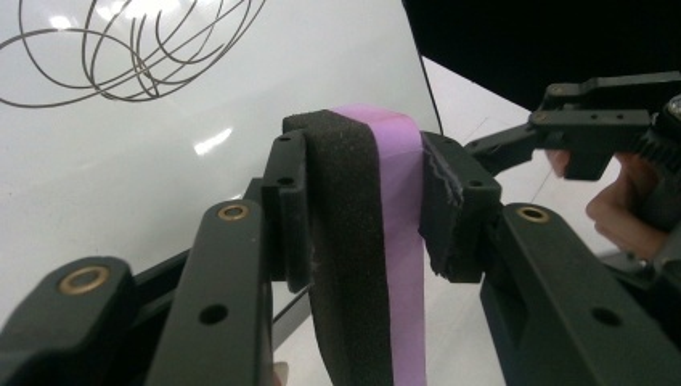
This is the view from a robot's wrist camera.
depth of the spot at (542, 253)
Somewhere near 6.6 cm.
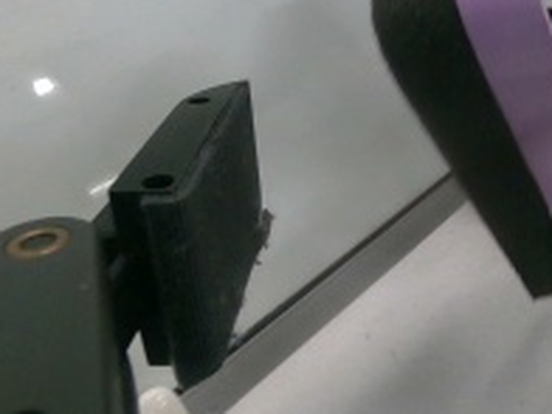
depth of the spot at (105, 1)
Somewhere near 15.9 cm.
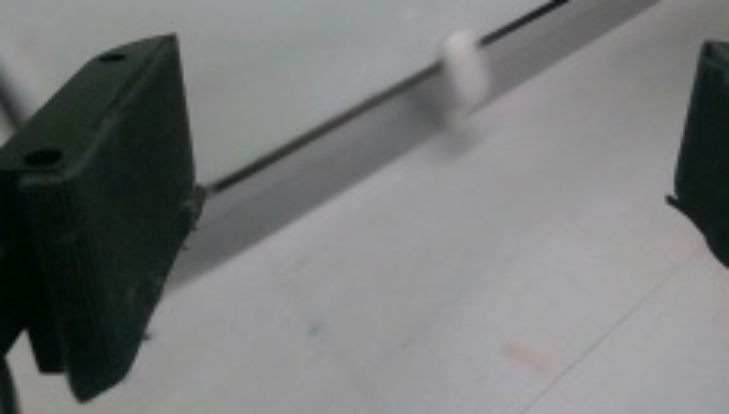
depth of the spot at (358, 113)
Somewhere near 19.6 cm.
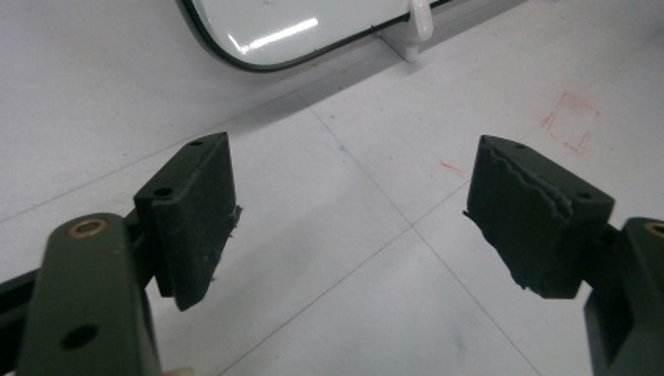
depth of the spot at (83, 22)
Somewhere near 17.9 cm.
